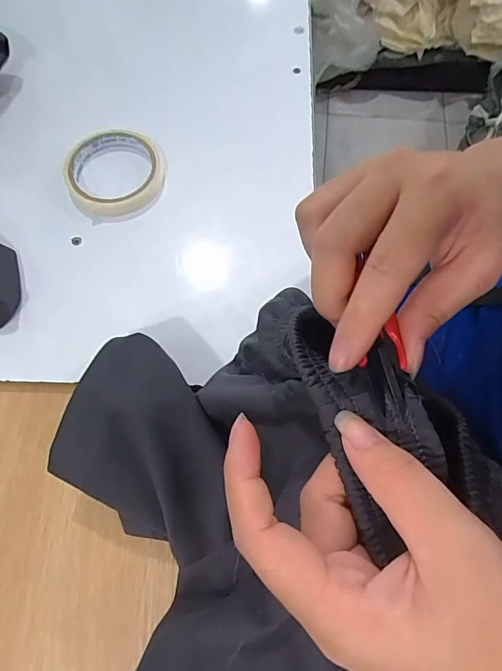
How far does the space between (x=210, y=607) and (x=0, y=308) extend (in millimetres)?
271

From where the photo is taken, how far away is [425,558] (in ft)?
0.437

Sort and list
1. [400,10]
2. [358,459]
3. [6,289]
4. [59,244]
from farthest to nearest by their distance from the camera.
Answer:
[400,10] → [59,244] → [6,289] → [358,459]

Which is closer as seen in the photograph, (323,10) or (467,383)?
(467,383)

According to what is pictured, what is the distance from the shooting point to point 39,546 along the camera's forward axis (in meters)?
0.298

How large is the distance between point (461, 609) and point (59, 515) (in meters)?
0.275

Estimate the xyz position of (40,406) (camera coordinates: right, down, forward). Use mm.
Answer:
(-167, 57, 338)

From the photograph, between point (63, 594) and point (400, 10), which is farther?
point (400, 10)

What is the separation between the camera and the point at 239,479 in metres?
0.151

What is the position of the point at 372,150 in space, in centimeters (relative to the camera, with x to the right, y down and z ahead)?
(41.9, -63.4, 147.2)

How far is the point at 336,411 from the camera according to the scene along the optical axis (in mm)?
171

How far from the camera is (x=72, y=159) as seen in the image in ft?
1.353

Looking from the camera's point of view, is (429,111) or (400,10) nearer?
(400,10)

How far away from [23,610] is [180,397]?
0.180 meters

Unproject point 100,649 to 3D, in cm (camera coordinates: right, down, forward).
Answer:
(-9.7, 20.3, 27.0)

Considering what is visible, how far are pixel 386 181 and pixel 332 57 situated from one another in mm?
1534

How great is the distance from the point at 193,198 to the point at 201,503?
161.1 centimetres

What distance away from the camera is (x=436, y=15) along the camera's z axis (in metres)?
1.324

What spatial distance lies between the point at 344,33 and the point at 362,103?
0.721 feet

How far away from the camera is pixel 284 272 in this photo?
2043 millimetres

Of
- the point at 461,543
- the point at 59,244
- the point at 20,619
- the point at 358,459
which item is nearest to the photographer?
the point at 461,543

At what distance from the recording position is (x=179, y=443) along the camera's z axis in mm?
256

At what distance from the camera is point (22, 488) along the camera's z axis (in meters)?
0.314
